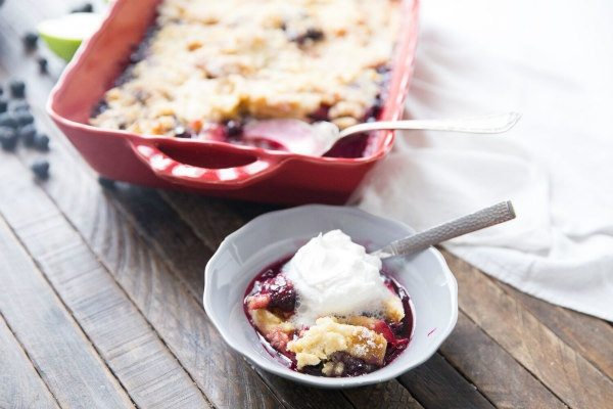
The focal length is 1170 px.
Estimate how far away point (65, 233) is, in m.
0.883
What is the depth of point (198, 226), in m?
0.889
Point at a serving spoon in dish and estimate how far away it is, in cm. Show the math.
Pixel: (331, 133)
Endpoints: (243, 137), (519, 117)
Size in pixels = √((519 - 243)² + (137 - 117)²) = 277 px
Physical size ≈ 20.9 cm
Depth = focal length · physical size / size in pixels = 1170 · 20.9 / 277 = 88.3 cm
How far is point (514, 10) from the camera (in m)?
1.105
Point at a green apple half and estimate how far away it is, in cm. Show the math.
Pixel: (68, 32)
Endpoints: (45, 42), (101, 17)
Size in pixels = √((101 - 45)² + (42 - 17)²) = 61 px
Physical size ≈ 5.3 cm
Depth = focal length · physical size / size in pixels = 1170 · 5.3 / 61 = 101.7 cm
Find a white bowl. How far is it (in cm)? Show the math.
Pixel: (286, 241)
Endpoints: (206, 268), (456, 301)
Size in pixels = √((456 - 206)² + (301 - 268)²) = 252 px
Physical size ≈ 17.3 cm
Depth = focal length · physical size / size in pixels = 1170 · 17.3 / 252 = 80.3 cm
